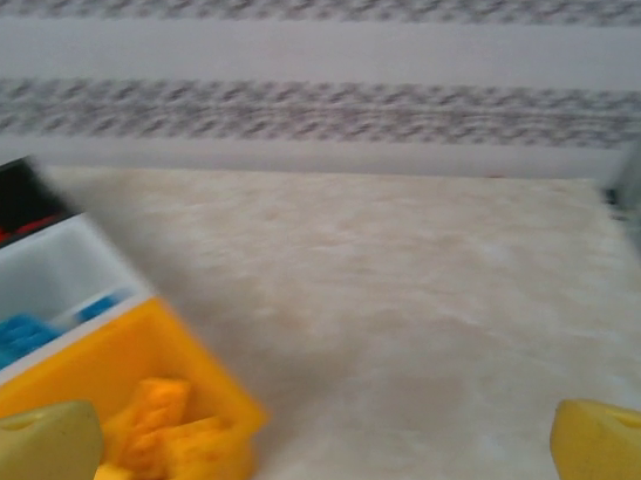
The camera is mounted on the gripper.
1. What distance is the orange container at pixel <143, 344> from the robot's fingertips?
Distance is 0.249 m.
2. Looking down the gripper's axis, how far ahead of the tips is the blue lego at pixel <0, 344>?
Around 0.198 m to go.
3. Left or right: which way must the jaws travel to line up with the blue lego at pixel <0, 344>?
The blue lego at pixel <0, 344>? left.
